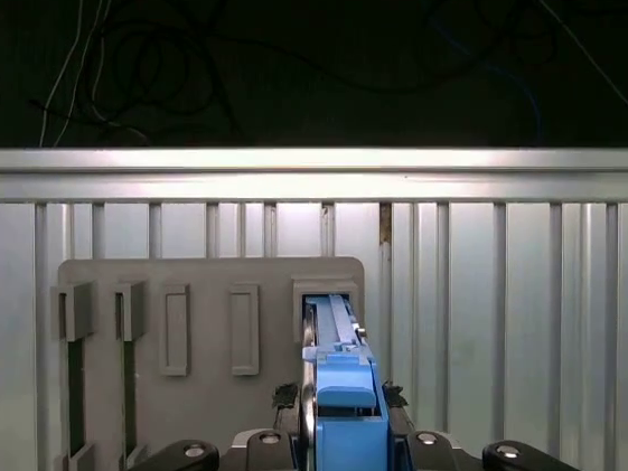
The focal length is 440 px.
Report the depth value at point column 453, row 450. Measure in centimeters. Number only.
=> 11.1
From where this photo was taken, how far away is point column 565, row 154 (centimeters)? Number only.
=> 30.6
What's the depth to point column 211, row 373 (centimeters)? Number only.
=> 29.6
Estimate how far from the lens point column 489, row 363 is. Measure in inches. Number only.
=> 12.2
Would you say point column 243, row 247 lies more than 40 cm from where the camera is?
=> No
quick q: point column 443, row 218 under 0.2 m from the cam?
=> No
